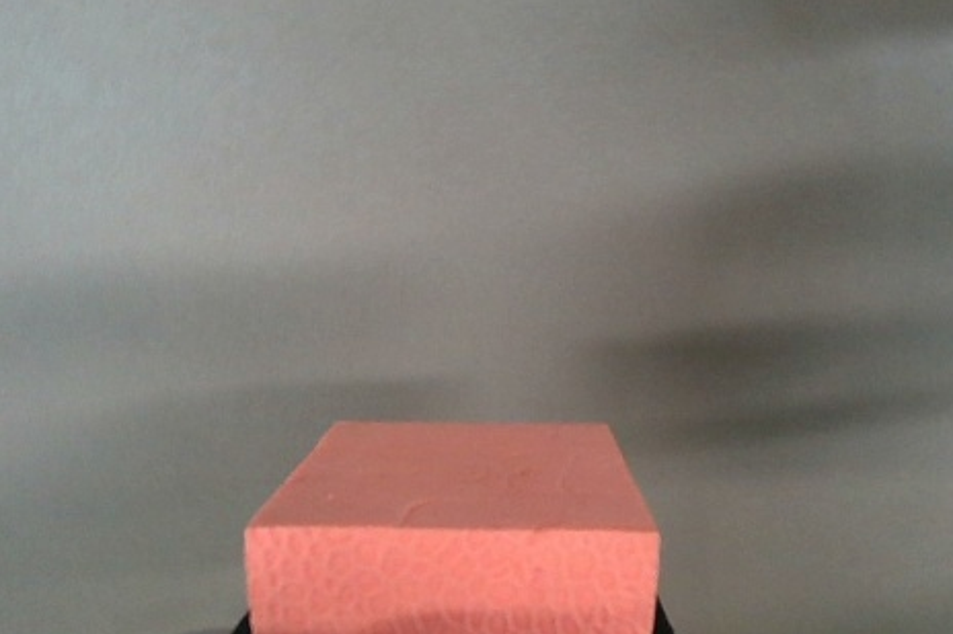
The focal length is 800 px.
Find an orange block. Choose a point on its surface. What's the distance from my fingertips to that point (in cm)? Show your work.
Where the fingertips would meet: at (465, 617), depth ≈ 16.4 cm
Orange block: at (452, 575), depth ≈ 11.3 cm
Forward = object depth - fingertip depth = 11.3 - 16.4 = -5.1 cm
Right of the fingertips ≈ 0.1 cm
Down from the fingertips ≈ -2.6 cm
Distance = √(forward² + right² + down²) = √((-5.1)² + 0.1² + (-2.6)²) = 5.7 cm
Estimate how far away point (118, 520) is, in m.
0.323
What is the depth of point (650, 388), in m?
0.311
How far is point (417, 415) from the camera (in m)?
0.313
